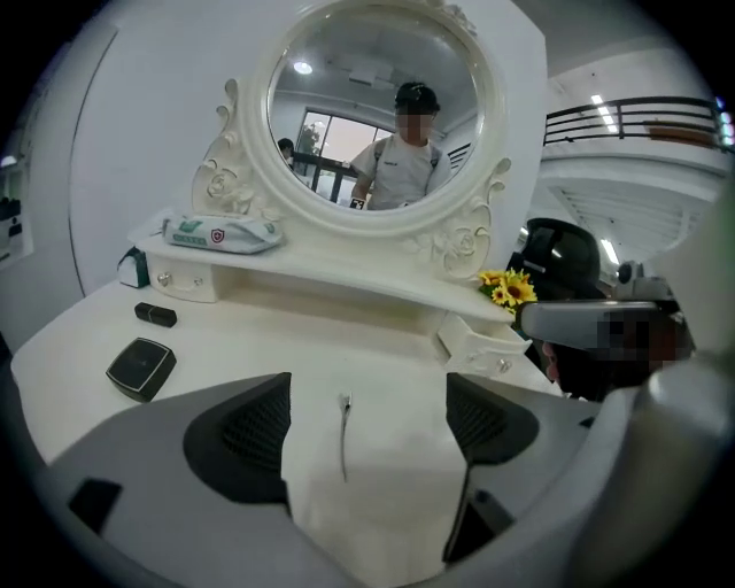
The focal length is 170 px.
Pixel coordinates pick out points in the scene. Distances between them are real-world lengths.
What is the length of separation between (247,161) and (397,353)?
42.4 centimetres

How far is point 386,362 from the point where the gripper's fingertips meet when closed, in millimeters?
139

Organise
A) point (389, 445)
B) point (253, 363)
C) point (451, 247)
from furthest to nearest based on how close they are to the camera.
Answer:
point (451, 247), point (253, 363), point (389, 445)

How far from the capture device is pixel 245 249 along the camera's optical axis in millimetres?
204

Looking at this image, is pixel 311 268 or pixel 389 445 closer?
pixel 389 445

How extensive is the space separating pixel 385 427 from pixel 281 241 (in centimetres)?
32.9

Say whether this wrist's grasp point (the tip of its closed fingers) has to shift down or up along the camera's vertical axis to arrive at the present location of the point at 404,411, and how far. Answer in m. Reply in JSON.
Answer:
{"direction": "down", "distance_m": 0.083}

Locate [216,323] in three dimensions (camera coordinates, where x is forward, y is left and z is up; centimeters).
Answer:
(19.9, 22.1, -4.3)

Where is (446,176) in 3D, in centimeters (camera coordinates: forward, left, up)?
(30.1, -15.6, 24.1)

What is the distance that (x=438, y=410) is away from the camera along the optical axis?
0.18 m

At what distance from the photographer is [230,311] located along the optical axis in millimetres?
229

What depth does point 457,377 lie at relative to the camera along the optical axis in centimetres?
7.6

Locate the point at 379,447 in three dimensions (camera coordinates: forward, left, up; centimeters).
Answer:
(13.3, -0.9, -14.7)

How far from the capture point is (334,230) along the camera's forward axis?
0.995 ft

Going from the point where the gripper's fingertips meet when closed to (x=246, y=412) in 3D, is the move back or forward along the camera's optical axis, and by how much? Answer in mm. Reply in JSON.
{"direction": "back", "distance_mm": 64}

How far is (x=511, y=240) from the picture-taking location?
41.0 centimetres

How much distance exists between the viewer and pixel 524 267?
1.533 ft

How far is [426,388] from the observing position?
212 mm

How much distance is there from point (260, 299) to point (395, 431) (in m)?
0.29

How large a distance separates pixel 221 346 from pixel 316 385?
131 mm

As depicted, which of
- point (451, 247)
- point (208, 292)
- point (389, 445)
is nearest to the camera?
point (389, 445)

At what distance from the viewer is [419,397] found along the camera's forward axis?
0.642 ft

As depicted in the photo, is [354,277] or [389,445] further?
[354,277]

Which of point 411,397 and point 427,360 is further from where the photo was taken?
point 427,360

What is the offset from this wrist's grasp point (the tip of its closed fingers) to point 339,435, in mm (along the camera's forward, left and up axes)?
(26, 37, -81)

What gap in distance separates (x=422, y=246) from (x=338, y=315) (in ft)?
0.72

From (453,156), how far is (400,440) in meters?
0.49
